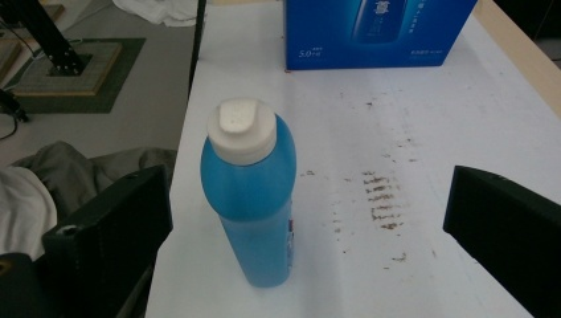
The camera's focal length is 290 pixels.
1. What's the grasp width for the white cap near (242, 121)? [meters]
Around 0.031 meters.
2. How far from the camera would you say the blue bottle near (248, 159) is? [meters]
Around 0.133 meters.
